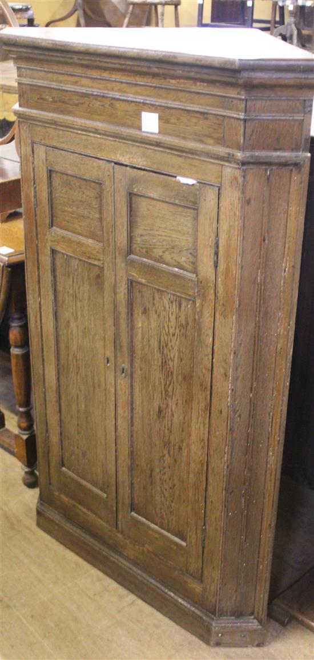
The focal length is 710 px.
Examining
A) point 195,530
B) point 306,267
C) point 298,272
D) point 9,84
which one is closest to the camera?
point 298,272

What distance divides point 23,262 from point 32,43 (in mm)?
750

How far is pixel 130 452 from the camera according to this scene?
196 cm

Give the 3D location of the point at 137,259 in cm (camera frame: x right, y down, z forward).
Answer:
(-5, -17, 173)

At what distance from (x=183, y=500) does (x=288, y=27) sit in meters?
5.21

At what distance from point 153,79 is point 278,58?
30 cm

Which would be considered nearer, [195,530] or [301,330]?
[195,530]

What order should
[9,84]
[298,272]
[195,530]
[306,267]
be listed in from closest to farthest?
[298,272]
[195,530]
[306,267]
[9,84]

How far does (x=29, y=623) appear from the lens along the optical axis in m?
2.01

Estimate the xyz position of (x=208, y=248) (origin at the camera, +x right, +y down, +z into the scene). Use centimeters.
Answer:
(11, -18, 155)

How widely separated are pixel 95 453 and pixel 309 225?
3.09 ft

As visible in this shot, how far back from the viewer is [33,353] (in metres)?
2.15

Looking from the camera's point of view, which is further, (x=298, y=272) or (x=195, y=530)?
(x=195, y=530)

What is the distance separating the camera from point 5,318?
3383 millimetres

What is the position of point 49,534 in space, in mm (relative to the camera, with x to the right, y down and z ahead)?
(-353, 675, 2357)

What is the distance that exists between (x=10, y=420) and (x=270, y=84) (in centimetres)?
204

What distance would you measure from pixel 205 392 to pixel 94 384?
43 centimetres

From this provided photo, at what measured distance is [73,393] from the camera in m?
2.08

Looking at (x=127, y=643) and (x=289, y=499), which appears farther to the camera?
(x=289, y=499)

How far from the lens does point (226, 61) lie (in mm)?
1319

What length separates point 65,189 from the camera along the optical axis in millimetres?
1850

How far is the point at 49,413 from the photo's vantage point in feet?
7.19

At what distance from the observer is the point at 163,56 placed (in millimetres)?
1431
